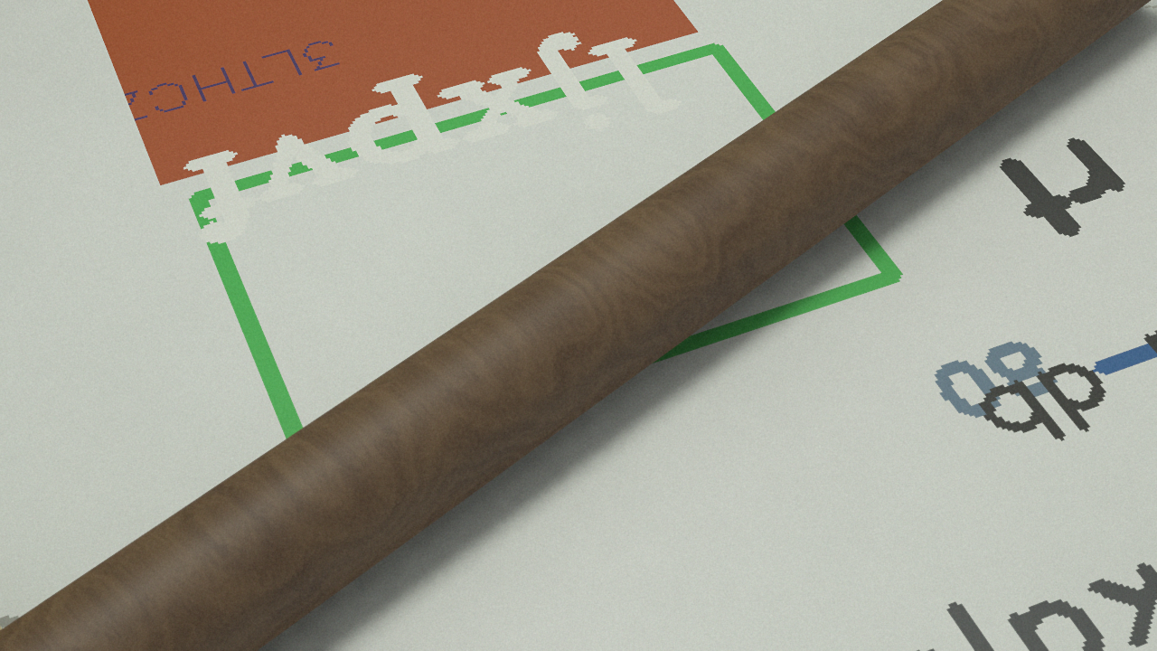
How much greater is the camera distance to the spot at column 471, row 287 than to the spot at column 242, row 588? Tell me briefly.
It's 7.3 centimetres farther away.

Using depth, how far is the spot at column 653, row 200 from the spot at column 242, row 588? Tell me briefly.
It's about 10.2 centimetres.

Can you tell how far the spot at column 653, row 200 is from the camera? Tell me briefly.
32.9 centimetres or so.

